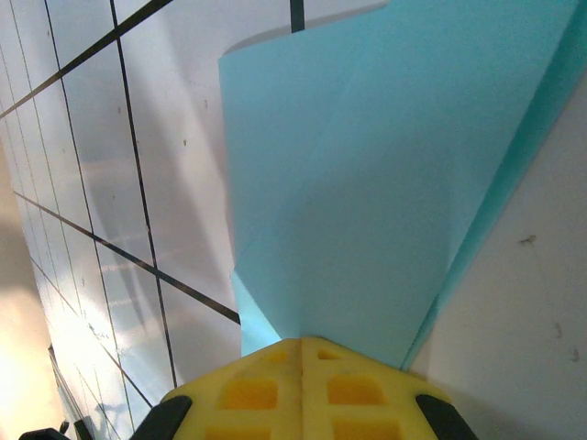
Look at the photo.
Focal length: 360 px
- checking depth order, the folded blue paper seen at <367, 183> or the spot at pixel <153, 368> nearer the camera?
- The folded blue paper seen at <367, 183> is closer.
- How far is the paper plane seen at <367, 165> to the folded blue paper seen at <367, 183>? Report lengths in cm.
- Roughly 0.4 cm in a straight line.
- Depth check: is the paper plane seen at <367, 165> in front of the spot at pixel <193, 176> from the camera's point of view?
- Yep.
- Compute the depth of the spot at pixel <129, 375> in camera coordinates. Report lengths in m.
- I'd estimate 0.246 m.
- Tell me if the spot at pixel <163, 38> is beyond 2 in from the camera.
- Yep.
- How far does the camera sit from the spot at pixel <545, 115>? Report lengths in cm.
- Its depth is about 4.7 cm.
